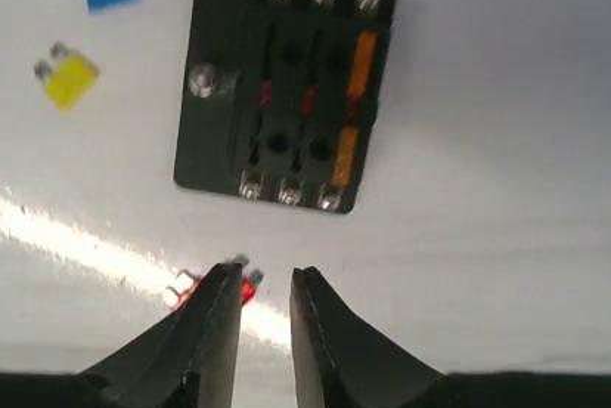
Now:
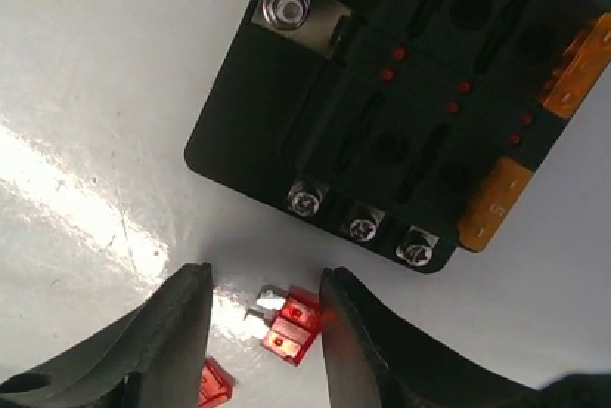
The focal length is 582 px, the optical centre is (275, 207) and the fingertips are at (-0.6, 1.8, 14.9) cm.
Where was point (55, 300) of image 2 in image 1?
[126, 293]
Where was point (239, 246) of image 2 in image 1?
[224, 228]
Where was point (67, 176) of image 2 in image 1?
[112, 212]
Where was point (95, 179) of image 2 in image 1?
[128, 209]
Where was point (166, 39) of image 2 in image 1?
[145, 116]
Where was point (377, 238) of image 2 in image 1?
[303, 198]
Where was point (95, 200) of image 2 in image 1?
[132, 222]
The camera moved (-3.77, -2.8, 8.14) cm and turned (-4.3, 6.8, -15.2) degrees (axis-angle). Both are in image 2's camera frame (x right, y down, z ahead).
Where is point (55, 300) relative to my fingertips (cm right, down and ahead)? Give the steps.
Match in image 1: (126, 293)
Lens distortion: small
With the camera's turn undone = (126, 293) rotated by (4.3, -6.8, 15.2) degrees = (39, 199)
Shift in y = 199 - 300 = -101 px
Pixels from centre = 199 - 207 = -8 px
Depth = (focal length · move down - pixels from centre · move ahead) / shift = (582 · (-2.8) - (-8) · 8.14) / (-101) = (-1629.6 - (-65.12)) / (-101) = -1564.48 / (-101) = 15.5 cm
Right of the camera = (x - centre x) · depth / focal length = (55 - 275) · 15.5 / 582 = -5.9 cm
Down from the camera = (y - centre y) · depth / focal length = (300 - 207) · 15.5 / 582 = 2.5 cm
Offset = (right, down, depth) - fingertips = (-5.9, 2.5, 15.5) - (-0.6, 1.8, 14.9) = (-5.3, 0.7, 0.6) cm
Would the fingertips close on that exact spot? no
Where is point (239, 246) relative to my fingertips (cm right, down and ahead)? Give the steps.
Match in image 1: (224, 228)
Lens distortion: small
With the camera's turn undone = (224, 228) rotated by (4.3, -6.8, 15.2) degrees = (156, 161)
Shift in y = 161 - 246 = -85 px
Pixels from centre = 161 - 207 = -46 px
Depth = (focal length · move down - pixels from centre · move ahead) / shift = (582 · (-2.8) - (-46) · 8.14) / (-85) = (-1629.6 - (-374.44)) / (-85) = -1255.16 / (-85) = 14.8 cm
Right of the camera = (x - centre x) · depth / focal length = (239 - 275) · 14.8 / 582 = -0.9 cm
Down from the camera = (y - centre y) · depth / focal length = (246 - 207) · 14.8 / 582 = 1.0 cm
Offset = (right, down, depth) - fingertips = (-0.9, 1.0, 14.8) - (-0.6, 1.8, 14.9) = (-0.3, -0.8, -0.1) cm
Would the fingertips close on that exact spot? maybe
